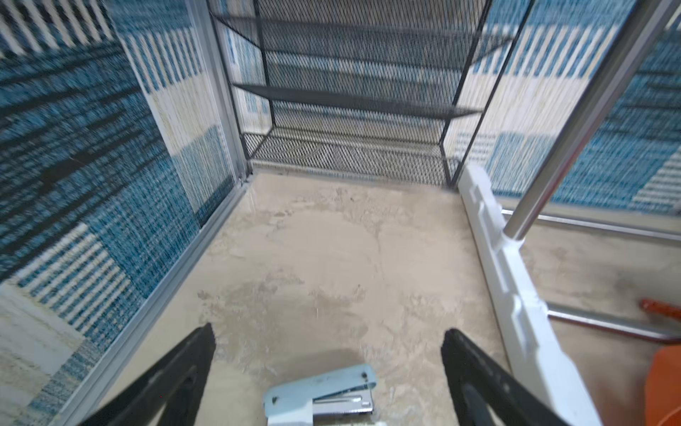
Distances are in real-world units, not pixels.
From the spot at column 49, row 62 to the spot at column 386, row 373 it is 424 mm.
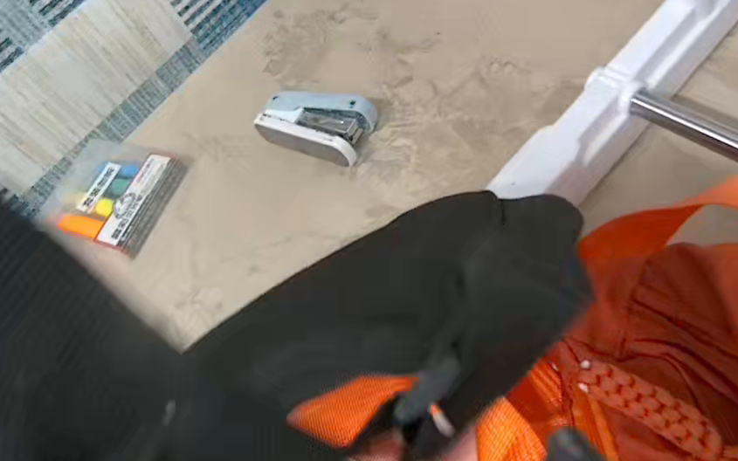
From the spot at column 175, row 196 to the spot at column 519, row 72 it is 318 mm.
